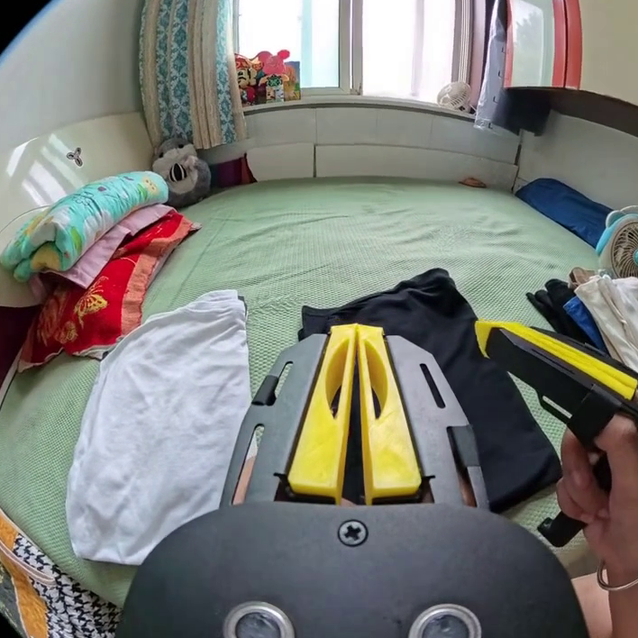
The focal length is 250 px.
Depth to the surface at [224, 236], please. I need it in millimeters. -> About 825mm.
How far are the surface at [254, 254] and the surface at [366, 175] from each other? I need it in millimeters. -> About 1086mm.
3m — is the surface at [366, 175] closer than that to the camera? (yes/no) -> Yes.
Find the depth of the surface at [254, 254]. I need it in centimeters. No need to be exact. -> About 69cm.
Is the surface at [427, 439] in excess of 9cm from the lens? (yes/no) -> No.
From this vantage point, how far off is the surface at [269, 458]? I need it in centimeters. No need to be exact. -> About 7cm.
